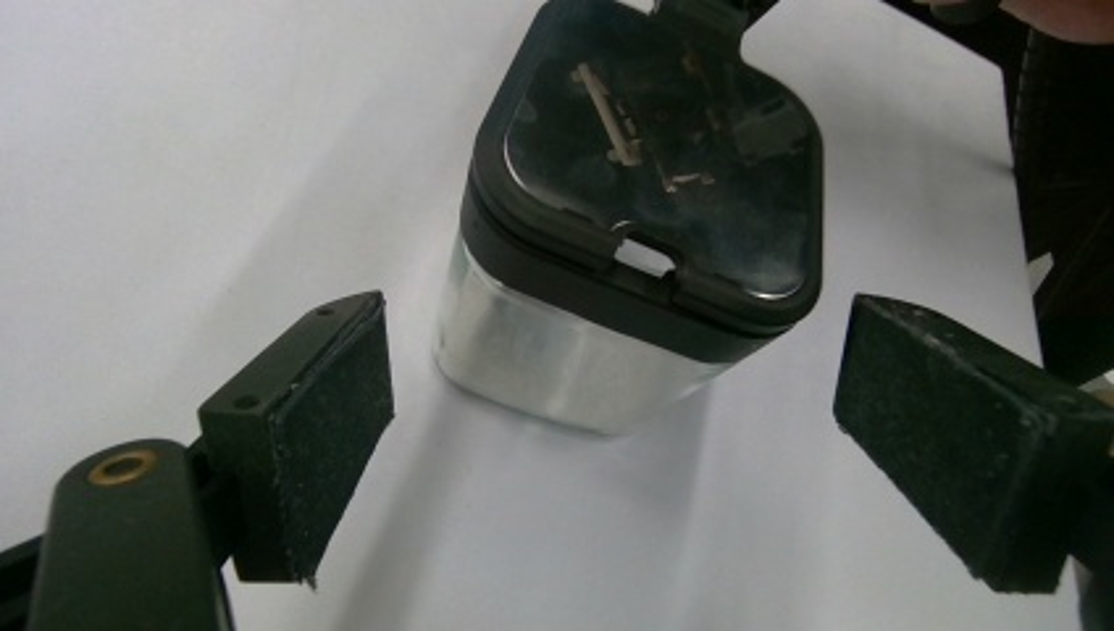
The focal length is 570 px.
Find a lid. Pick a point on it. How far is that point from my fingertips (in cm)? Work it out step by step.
Where the fingertips would meet: pixel (608, 325), depth: about 11.2 cm
Lid: pixel (647, 145), depth: about 11.8 cm
Ahead = object depth - fingertip depth = 11.8 - 11.2 = 0.6 cm
Right of the fingertips: about 0.9 cm
Down from the fingertips: about -3.7 cm
Total distance = sqrt(ahead^2 + right^2 + down^2) = sqrt(0.6^2 + 0.9^2 + (-3.7)^2) = 3.9 cm
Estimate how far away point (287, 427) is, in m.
0.070
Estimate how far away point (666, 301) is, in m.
0.108
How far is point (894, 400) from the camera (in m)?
0.082
